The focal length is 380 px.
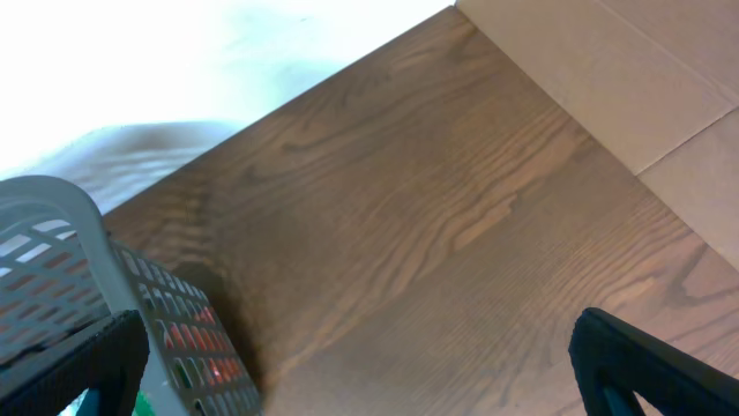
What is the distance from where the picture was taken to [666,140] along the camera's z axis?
0.498 meters

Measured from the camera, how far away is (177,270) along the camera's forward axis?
21.26 inches

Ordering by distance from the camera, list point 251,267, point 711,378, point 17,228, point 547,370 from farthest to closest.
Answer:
1. point 251,267
2. point 547,370
3. point 17,228
4. point 711,378

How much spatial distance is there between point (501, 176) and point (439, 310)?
8.50 inches

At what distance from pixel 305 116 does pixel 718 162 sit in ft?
1.870

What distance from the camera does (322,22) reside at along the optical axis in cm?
52.9

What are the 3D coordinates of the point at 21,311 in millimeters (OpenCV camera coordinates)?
(-342, 104, 369)

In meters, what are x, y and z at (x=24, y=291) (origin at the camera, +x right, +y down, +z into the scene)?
(-0.328, 0.082, 0.357)

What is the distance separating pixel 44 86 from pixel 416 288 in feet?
1.563

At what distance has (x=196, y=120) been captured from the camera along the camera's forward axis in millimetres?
538

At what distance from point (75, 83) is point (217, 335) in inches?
12.47

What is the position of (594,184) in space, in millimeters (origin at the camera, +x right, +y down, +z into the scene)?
(328, -32, 535)

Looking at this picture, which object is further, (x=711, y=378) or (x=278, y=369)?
(x=278, y=369)

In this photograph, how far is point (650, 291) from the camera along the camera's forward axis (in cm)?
48.2

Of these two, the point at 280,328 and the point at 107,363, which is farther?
the point at 280,328

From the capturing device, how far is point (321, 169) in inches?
22.71

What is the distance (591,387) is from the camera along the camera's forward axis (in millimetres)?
88

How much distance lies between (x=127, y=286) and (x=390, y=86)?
19.31 inches

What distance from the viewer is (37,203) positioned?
0.279 meters

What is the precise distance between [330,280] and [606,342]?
0.455m

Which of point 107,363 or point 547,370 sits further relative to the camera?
point 547,370

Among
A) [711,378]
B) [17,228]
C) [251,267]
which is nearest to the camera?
[711,378]

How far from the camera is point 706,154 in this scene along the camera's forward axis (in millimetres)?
475
